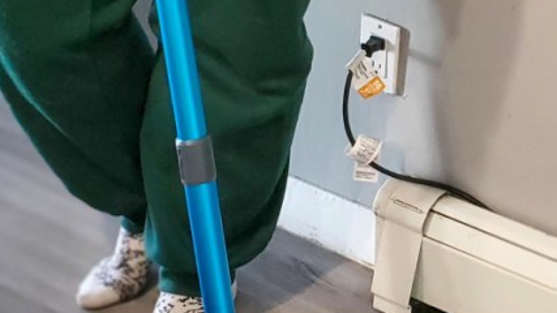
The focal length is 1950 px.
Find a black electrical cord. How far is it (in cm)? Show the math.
Position in the image: (386, 171)
Endpoints: (345, 76), (489, 210)
Apparent span = √((489 - 345)² + (210 - 76)²) = 197 px
True span ≈ 27.4 cm
Depth = focal length · true span / apparent span = 1950 · 27.4 / 197 = 271.2 cm
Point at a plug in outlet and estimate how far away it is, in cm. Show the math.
Position in the image: (386, 52)
Endpoints: (369, 14), (402, 95)
Apparent span = √((402 - 369)² + (95 - 14)²) = 87 px
True span ≈ 12.1 cm
Depth = focal length · true span / apparent span = 1950 · 12.1 / 87 = 271.2 cm
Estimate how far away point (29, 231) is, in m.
2.970
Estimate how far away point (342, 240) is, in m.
2.879
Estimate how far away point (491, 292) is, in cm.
264.7
